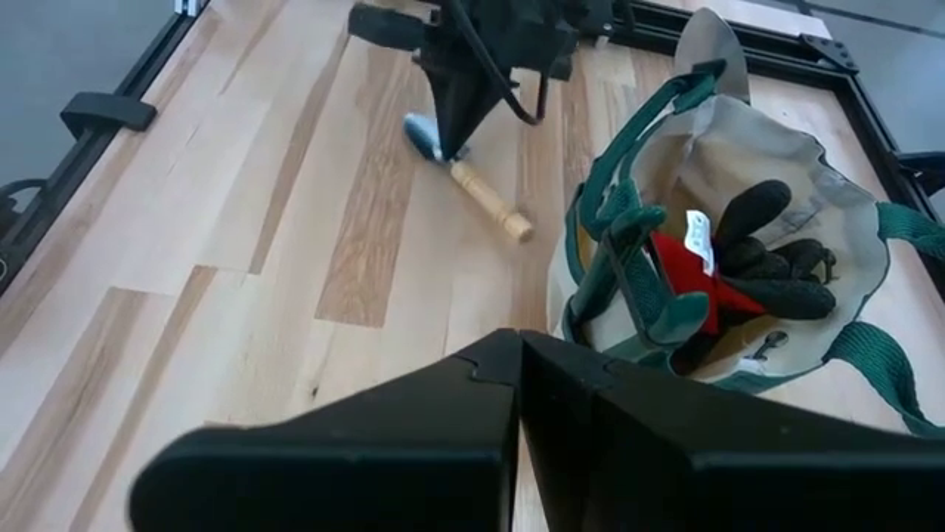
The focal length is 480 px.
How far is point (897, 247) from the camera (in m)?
0.46
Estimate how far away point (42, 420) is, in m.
0.26
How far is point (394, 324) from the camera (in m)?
0.33
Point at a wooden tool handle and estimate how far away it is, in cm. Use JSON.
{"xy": [513, 222], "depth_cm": 39.1}
